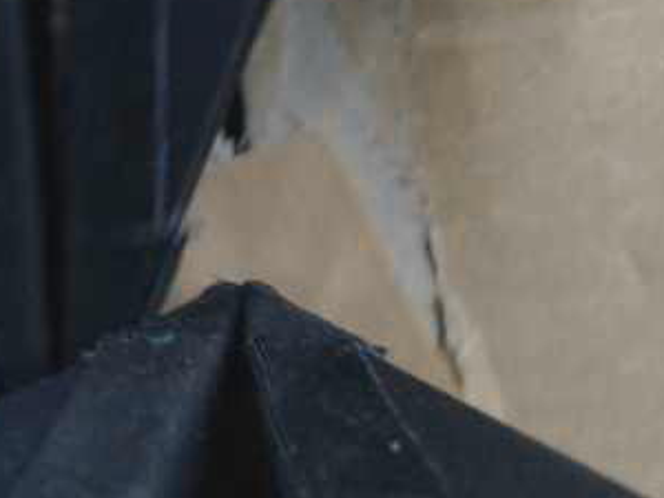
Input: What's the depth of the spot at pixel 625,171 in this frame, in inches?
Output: Approximately 5.8in
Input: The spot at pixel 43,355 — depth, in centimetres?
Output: Approximately 11.9cm
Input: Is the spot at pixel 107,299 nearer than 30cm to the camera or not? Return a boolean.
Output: True
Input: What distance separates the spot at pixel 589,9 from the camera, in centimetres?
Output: Approximately 15.9cm
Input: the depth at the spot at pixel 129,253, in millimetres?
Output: Approximately 116mm
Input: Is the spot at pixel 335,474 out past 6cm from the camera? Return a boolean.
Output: True
